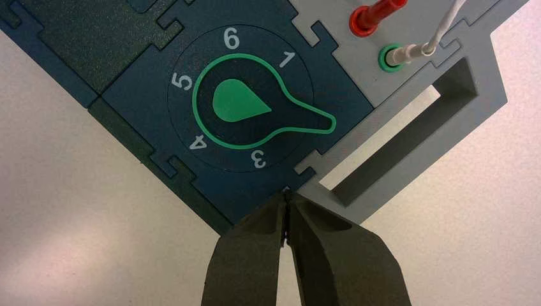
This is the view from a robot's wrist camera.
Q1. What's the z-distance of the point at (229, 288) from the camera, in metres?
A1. approx. 0.069 m

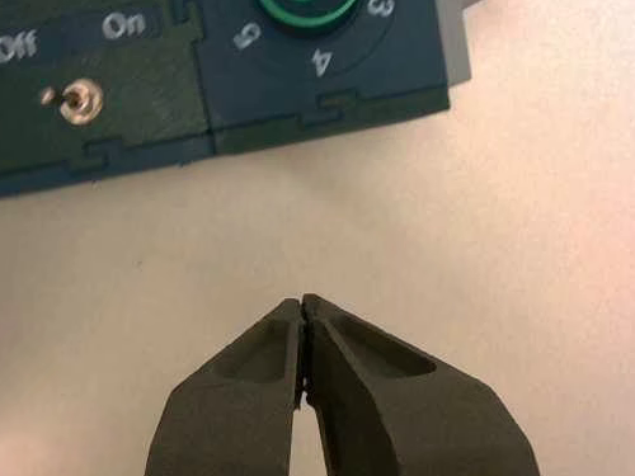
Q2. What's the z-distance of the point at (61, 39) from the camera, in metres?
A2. approx. 0.213 m

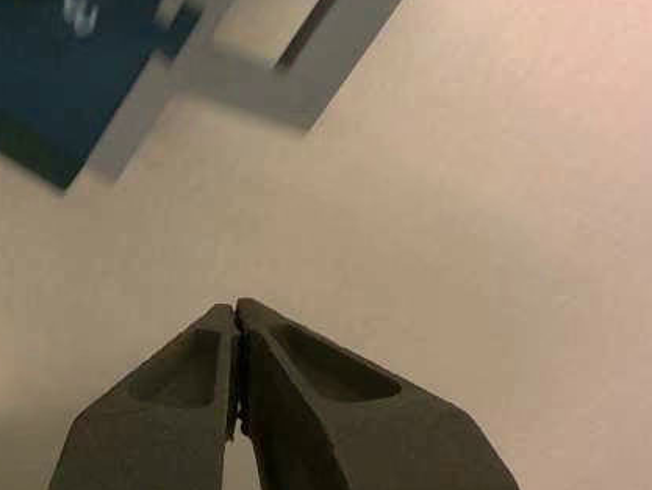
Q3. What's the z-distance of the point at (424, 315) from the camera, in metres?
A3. approx. 0.307 m

